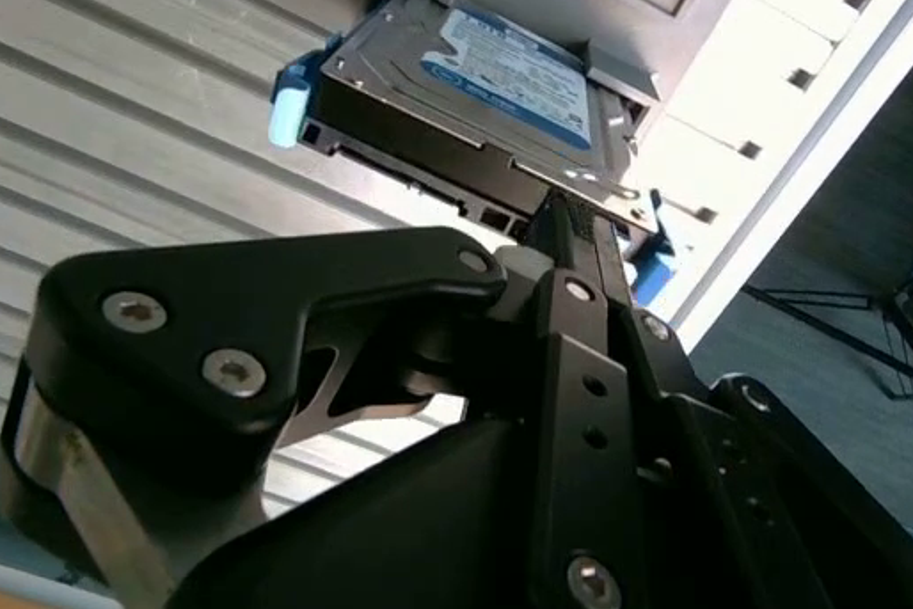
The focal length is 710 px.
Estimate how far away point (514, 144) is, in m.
0.193
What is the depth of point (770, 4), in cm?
30.8
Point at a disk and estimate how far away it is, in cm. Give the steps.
Position in the image: (491, 80)
Opposite edges: (334, 52), (629, 166)
Apparent size = sqrt((629 - 334)^2 + (166 - 52)^2) = 316 px
True size ≈ 9.6 cm
Distance from the camera = focal length * true size / apparent size = 710 * 9.6 / 316 = 21.6 cm
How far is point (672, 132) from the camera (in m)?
0.341
